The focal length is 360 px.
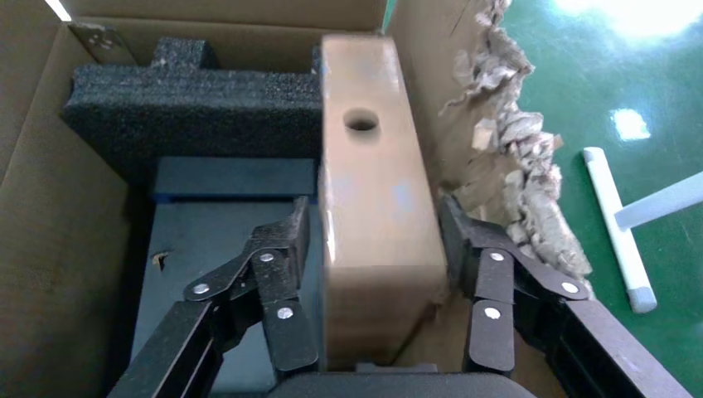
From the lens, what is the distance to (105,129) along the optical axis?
1.026 ft

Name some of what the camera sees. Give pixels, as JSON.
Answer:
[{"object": "box", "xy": [372, 199]}]

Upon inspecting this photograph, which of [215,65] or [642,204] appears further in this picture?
[642,204]

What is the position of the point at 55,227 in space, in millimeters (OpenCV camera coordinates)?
(-234, 19, 282)

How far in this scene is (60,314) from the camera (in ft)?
0.914

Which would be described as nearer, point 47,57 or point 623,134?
point 47,57

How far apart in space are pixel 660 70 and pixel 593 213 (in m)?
0.799

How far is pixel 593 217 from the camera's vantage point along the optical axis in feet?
4.112

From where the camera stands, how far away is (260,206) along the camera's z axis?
1.257 feet

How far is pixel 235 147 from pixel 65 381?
9.34 inches

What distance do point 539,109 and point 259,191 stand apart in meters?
1.346

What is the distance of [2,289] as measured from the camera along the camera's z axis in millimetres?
231

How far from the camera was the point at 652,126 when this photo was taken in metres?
1.423

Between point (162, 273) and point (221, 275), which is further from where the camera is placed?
point (162, 273)

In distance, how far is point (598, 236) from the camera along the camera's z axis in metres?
1.232

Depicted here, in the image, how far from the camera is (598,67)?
1.484 meters

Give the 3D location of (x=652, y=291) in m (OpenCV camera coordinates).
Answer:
(0.908, 0.270, 1.090)

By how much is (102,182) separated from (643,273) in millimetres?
1392
